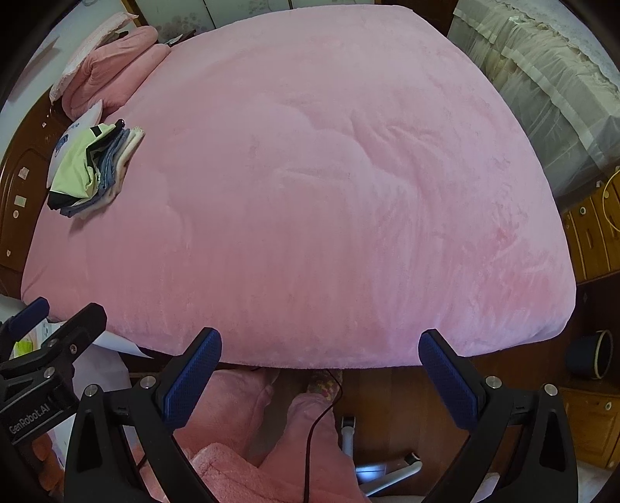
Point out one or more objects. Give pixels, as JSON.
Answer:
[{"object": "dark round basket", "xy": [593, 354]}]

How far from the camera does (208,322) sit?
47.0 centimetres

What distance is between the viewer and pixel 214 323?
1.540 ft

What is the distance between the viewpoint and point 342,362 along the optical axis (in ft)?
1.475
